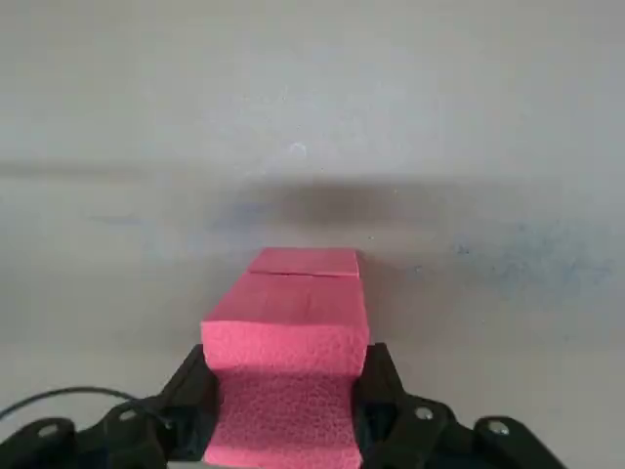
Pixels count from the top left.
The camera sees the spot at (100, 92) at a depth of 24.2 cm.
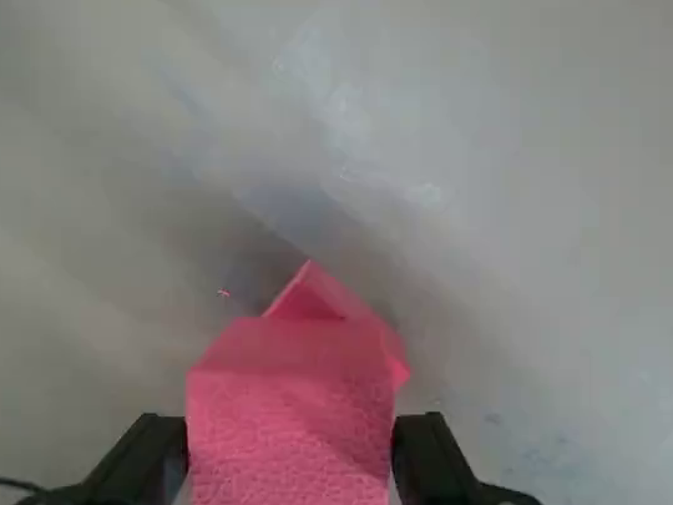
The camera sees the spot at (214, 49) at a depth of 23.8 cm.
